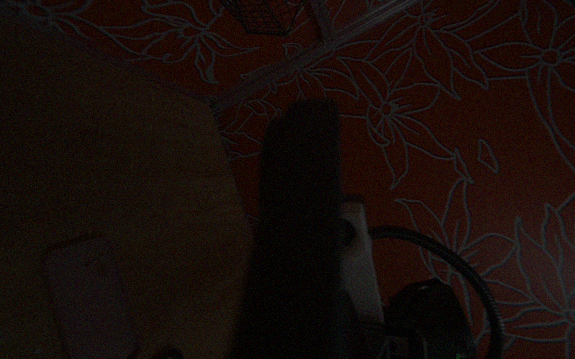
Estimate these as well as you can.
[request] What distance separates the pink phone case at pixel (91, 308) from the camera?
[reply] 34.9 centimetres
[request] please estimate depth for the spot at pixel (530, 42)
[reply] 57.8 centimetres
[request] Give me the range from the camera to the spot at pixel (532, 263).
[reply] 59.4 centimetres
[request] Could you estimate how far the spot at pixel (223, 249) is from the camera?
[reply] 61.0 centimetres
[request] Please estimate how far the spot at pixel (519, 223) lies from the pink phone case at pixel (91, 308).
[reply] 81.4 centimetres
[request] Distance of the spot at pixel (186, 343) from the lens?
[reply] 44.9 centimetres
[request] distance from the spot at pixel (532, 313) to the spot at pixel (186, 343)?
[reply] 73.3 centimetres
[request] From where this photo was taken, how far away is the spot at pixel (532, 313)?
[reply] 60.0 centimetres
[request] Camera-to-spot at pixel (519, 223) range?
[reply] 60.0 centimetres
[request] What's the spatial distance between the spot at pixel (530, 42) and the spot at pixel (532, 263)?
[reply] 48.9 centimetres
